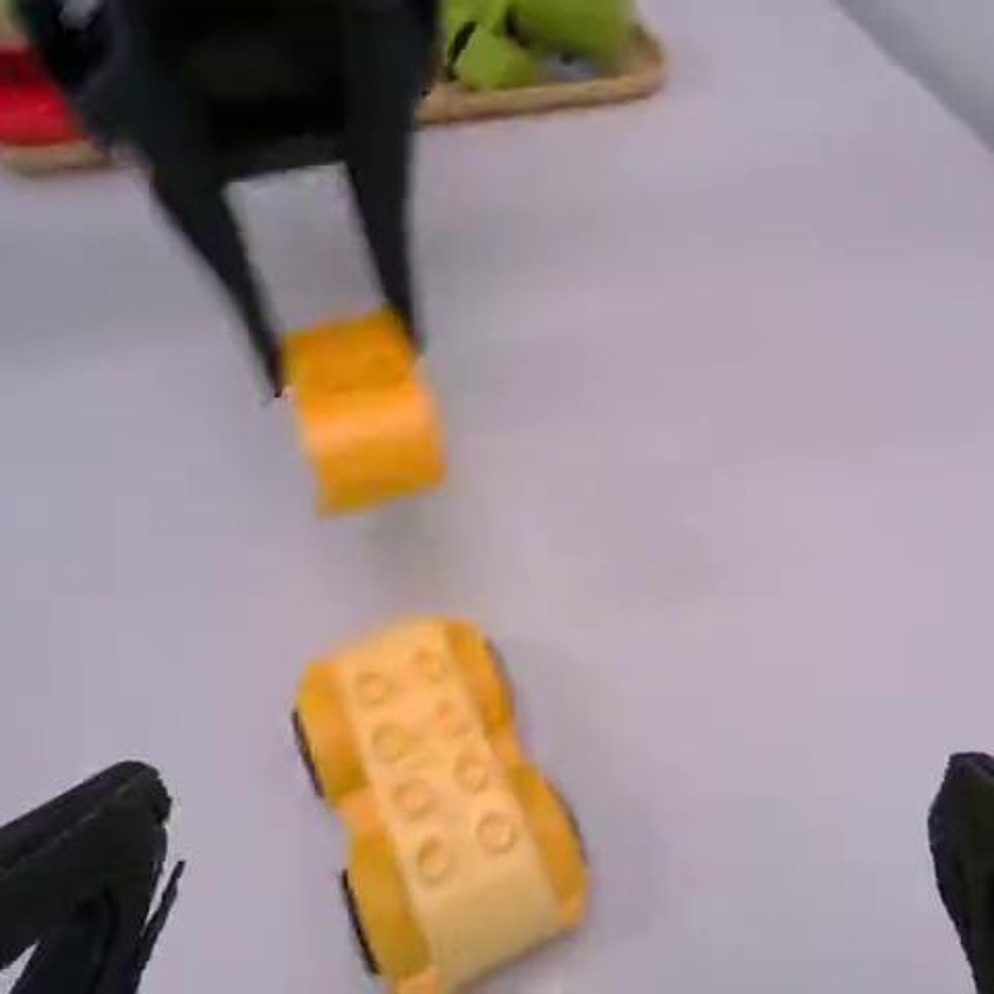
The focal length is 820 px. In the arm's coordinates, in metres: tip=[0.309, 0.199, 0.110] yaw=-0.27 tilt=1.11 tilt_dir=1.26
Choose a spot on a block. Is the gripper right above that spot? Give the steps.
Block: pixel (363, 415)
Going straight down, the gripper lands at: (517, 968)
Offset right in the image ≈ -0.042 m
Offset up in the image ≈ 0.106 m
Image right, in the arm's axes = (cos(yaw), sin(yaw)) = (cos(-0.27), sin(-0.27)) = (0.964, -0.267)
Image up, in the arm's axes = (-sin(yaw), cos(yaw)) = (0.267, 0.964)
Move = offset right * image right + offset up * image up = -0.042 * (0.964, -0.267) + 0.106 * (0.267, 0.964) = (-0.012, 0.113) m
New position = tip + move = (0.309, 0.199) + (-0.012, 0.113) = (0.297, 0.312) m
Length of the move = sqrt((-0.012)^2 + 0.113^2) = 0.114 m
Lined up (within 0.02 m)? 0.114 >= 0.02, so no
